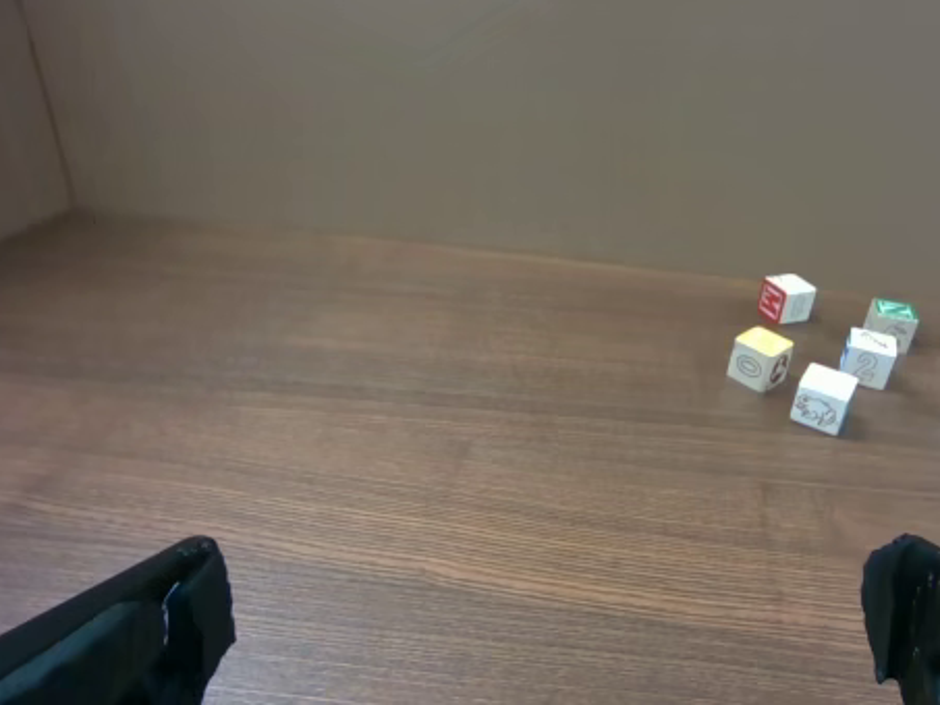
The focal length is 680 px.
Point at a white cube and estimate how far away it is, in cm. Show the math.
Position in the image: (828, 386)
Endpoints: (812, 425), (833, 371)
Apparent size = √((833 − 812)² + (425 − 371)²) = 58 px
Physical size ≈ 3.6 cm
Depth = focal length × physical size / apparent size = 680 × 3.6 / 58 = 42.2 cm
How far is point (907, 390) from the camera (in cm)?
47.1
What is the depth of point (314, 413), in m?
0.399
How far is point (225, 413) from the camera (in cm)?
39.3
